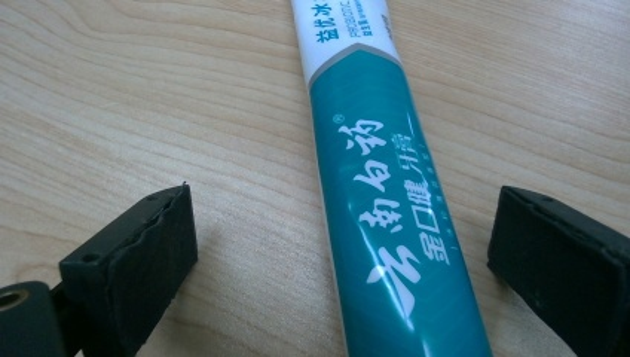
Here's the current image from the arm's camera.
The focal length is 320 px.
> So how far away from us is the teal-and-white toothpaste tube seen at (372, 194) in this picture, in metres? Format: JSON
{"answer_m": 0.082}
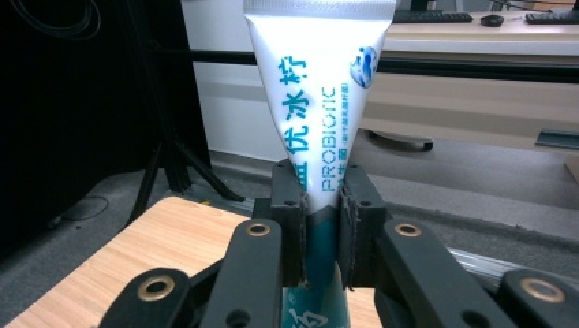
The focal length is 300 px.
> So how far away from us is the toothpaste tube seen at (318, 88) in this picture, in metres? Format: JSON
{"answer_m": 0.081}
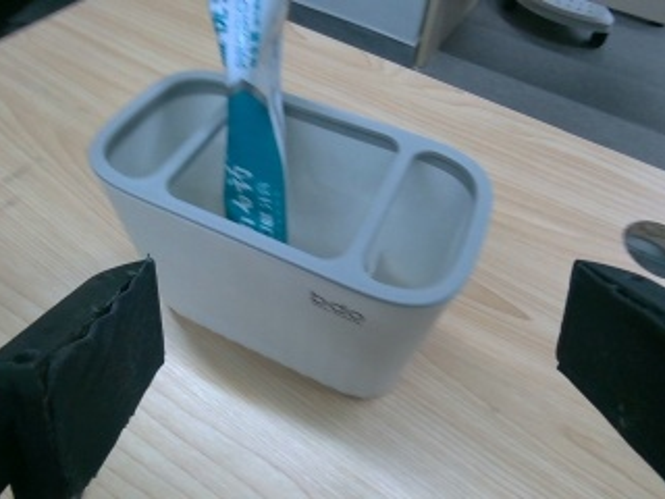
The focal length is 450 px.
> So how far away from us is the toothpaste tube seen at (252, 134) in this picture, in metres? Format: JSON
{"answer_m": 0.169}
